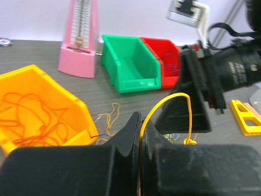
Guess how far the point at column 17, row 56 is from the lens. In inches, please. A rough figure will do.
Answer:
19
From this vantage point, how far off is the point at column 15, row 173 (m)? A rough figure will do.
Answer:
0.03
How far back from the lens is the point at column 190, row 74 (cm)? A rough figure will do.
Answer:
19
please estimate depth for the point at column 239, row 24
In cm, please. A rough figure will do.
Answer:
77
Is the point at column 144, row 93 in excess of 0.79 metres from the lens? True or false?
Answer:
False.
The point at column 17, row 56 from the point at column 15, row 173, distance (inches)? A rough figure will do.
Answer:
21
